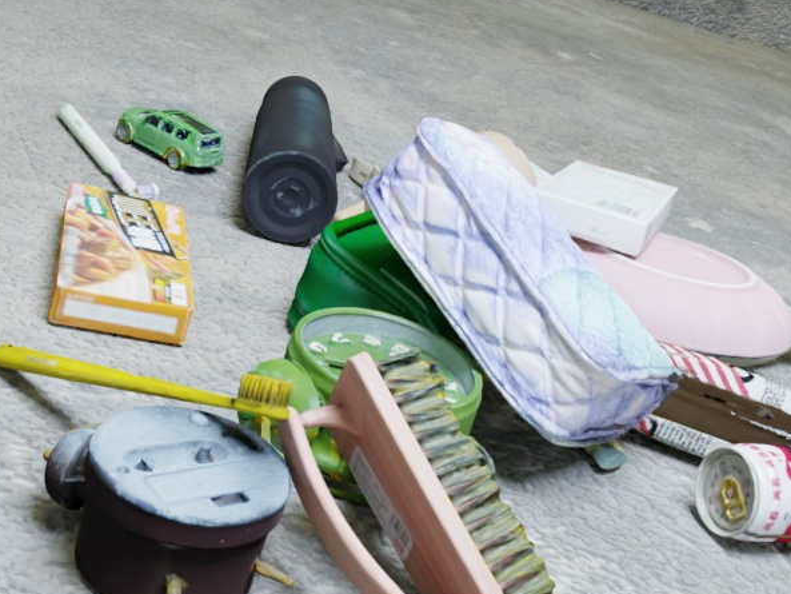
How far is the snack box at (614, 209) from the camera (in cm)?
90.1
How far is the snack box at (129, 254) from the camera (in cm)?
73.1
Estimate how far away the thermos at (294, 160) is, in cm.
96.3
